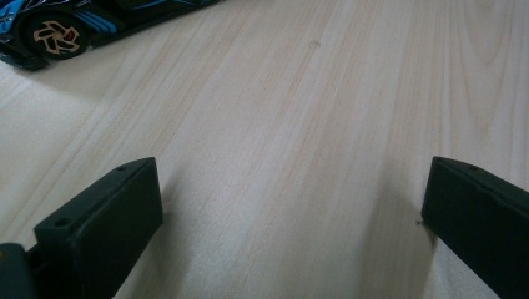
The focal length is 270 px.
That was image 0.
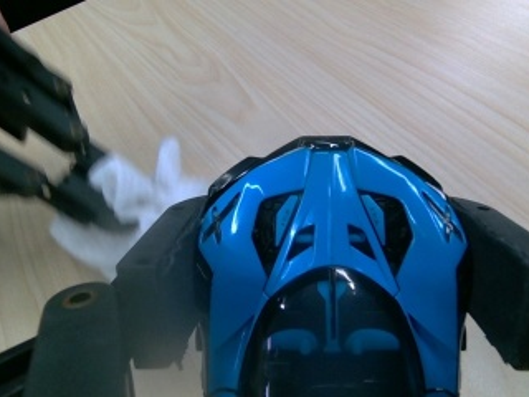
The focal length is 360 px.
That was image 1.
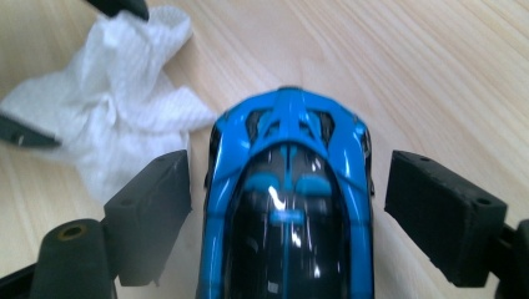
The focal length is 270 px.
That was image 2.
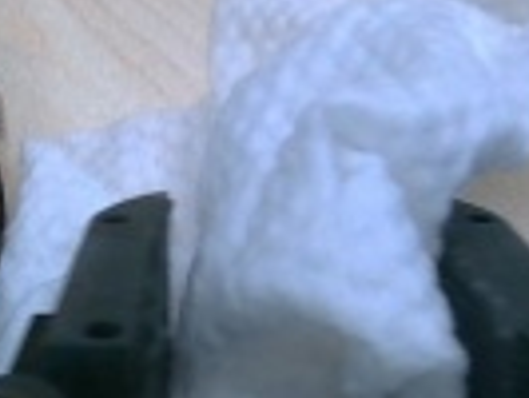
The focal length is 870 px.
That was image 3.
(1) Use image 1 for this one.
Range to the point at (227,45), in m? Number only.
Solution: 0.319
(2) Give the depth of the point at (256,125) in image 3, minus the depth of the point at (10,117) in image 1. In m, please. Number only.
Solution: -0.072
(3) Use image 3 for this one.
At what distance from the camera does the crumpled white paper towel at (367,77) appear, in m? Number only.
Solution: 0.093
